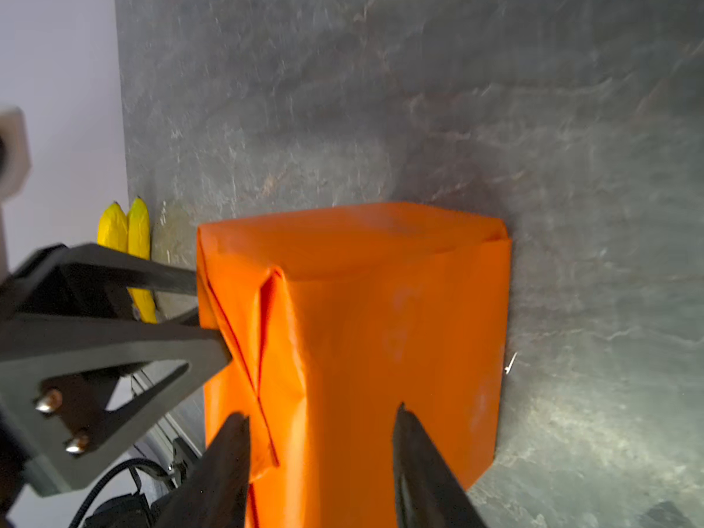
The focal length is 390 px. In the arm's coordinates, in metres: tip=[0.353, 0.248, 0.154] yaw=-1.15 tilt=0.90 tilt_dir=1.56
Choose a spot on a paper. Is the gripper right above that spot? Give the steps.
Paper: at (384, 334)
Where the gripper would land: (538, 293)
Error right in the image ≈ -0.015 m
Error up in the image ≈ 0.005 m, ignoring height (the point only appears below the landing spot because of the viewpoint)
Image right, in the arm's axes = (cos(yaw), sin(yaw)) = (cos(-1.15), sin(-1.15)) = (0.408, -0.913)
Image up, in the arm's axes = (-sin(yaw), cos(yaw)) = (0.913, 0.408)
Move = error right × image right + error up × image up = -0.015 × (0.408, -0.913) + 0.005 × (0.913, 0.408) = (-0.002, 0.016) m
Target = tip + move = (0.353, 0.248) + (-0.002, 0.016) = (0.351, 0.264) m
Distance to move = √((-0.002)² + 0.016²) = 0.016 m
Lined up (within 0.02 m)? 0.016 < 0.02, so yes
